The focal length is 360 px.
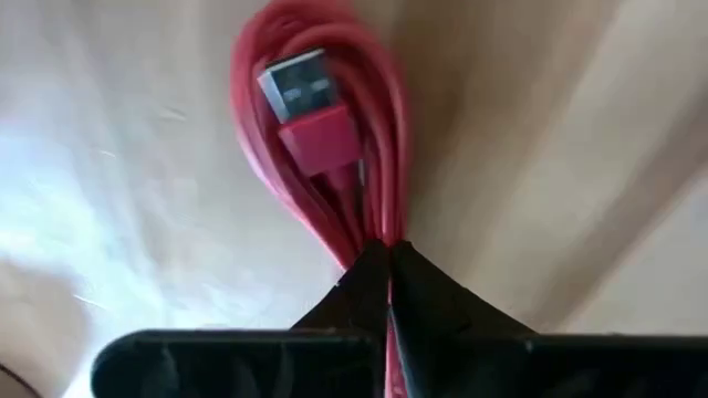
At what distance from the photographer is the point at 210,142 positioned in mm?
100

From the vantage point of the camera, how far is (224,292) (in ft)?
0.46

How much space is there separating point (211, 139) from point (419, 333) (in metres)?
0.07

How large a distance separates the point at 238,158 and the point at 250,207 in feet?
0.06

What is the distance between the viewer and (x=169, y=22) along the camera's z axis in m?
0.08

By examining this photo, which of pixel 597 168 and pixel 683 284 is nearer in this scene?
pixel 597 168

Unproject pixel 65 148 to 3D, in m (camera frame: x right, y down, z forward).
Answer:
(-0.087, -0.016, 0.105)

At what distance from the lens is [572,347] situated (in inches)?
1.36

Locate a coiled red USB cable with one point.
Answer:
(331,166)

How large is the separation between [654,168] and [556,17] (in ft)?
0.16

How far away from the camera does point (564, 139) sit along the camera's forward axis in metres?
0.09

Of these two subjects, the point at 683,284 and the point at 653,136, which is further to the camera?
the point at 683,284

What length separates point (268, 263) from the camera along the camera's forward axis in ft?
0.42

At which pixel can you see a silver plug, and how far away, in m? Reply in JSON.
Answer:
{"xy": [295, 85], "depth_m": 0.082}

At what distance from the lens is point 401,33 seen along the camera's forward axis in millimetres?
78

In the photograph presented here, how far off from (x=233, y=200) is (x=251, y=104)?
0.04 meters

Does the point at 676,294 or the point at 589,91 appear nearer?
the point at 589,91

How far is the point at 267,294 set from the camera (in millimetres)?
138

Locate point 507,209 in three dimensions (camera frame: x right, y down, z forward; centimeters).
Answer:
(4.4, 0.2, 10.3)
